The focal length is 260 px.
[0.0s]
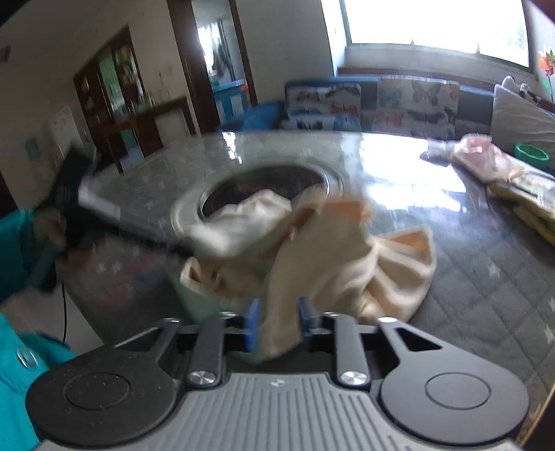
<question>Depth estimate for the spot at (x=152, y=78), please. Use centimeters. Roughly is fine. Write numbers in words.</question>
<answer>Two hundred forty-six centimetres</answer>
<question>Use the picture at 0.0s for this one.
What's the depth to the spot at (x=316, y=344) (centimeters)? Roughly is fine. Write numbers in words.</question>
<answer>Nine centimetres</answer>
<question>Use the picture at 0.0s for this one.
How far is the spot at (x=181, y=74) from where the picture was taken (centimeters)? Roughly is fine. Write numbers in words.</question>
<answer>Two hundred thirty centimetres</answer>
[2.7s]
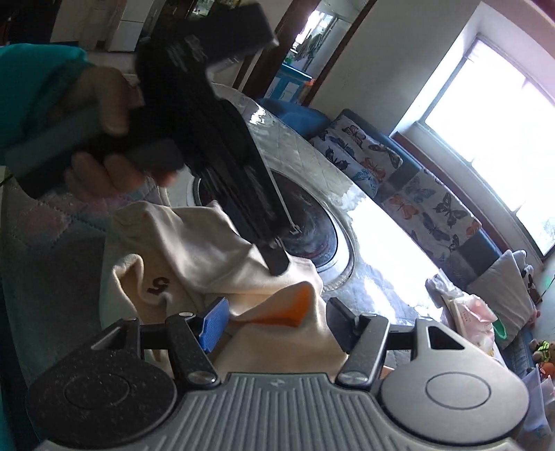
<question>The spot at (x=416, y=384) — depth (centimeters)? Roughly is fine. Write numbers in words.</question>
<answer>Five centimetres</answer>
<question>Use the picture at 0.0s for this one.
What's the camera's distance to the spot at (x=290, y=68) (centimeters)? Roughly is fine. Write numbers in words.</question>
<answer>One hundred eighty-five centimetres</answer>
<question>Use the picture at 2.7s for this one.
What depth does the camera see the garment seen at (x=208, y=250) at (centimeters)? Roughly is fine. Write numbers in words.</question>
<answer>Twenty-two centimetres</answer>
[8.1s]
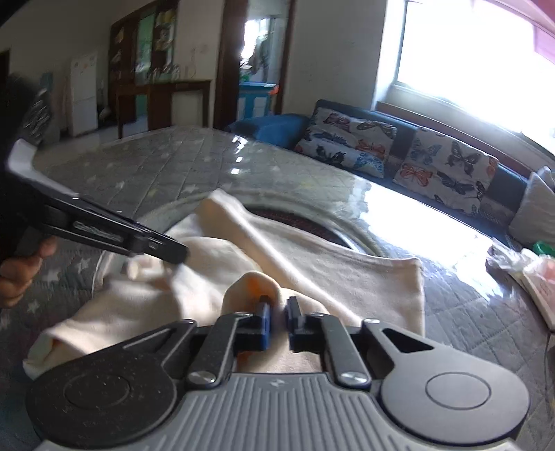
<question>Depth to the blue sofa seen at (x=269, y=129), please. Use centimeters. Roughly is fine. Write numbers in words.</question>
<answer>One hundred forty-three centimetres</answer>
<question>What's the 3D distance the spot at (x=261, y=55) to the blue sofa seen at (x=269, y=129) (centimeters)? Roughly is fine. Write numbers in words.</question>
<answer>Two hundred ninety-one centimetres</answer>
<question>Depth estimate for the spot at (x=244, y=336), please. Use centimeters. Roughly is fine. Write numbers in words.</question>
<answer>Nine centimetres</answer>
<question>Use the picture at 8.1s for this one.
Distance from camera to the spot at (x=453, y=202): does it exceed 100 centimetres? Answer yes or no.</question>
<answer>Yes</answer>
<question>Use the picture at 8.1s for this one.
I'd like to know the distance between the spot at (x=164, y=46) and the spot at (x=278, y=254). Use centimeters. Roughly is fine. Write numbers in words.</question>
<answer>Three hundred eighty-six centimetres</answer>
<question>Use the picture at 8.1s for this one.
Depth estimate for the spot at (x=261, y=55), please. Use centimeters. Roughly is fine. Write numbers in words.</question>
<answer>Three hundred twenty-eight centimetres</answer>
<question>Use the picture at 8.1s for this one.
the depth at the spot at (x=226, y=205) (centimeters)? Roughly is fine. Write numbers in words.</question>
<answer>Thirty centimetres</answer>
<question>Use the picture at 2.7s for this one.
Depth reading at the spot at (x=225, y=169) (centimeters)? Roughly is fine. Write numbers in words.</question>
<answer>Fourteen centimetres</answer>
